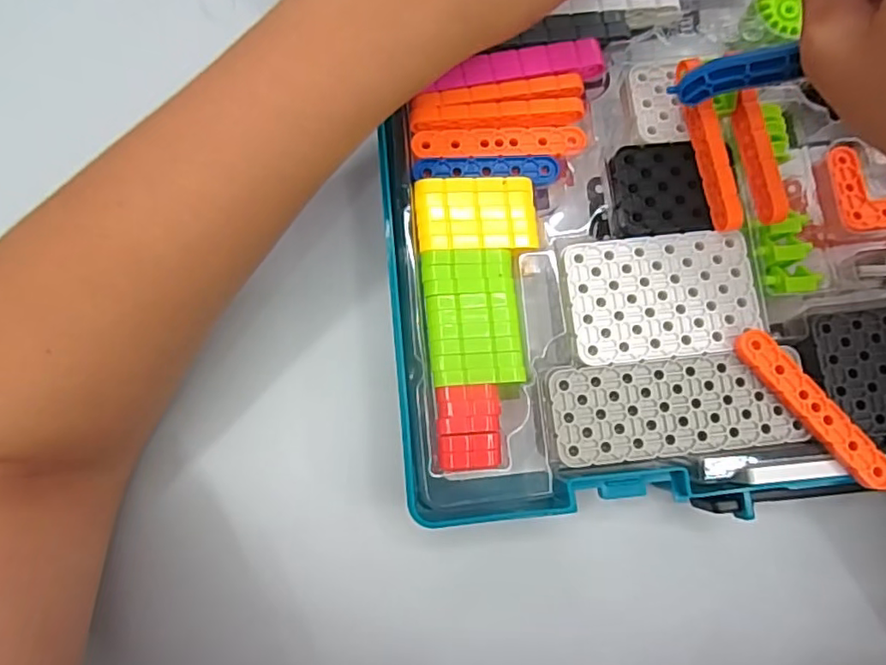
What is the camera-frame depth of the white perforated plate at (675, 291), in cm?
23.6
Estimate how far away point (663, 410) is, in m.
0.226
